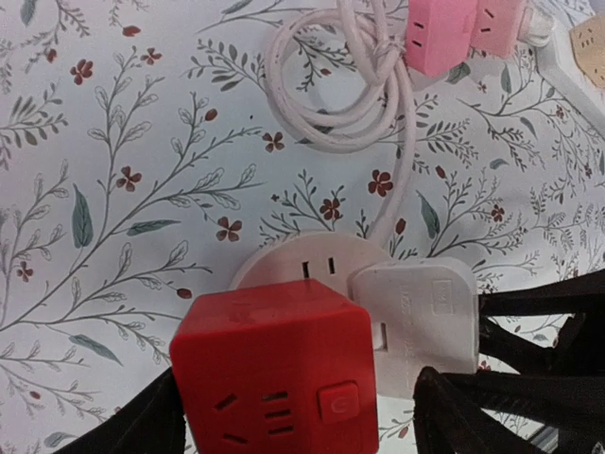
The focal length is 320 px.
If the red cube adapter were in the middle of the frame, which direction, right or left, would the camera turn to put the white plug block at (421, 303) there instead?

Right.

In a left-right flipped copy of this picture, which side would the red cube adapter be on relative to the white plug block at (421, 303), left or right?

Right.

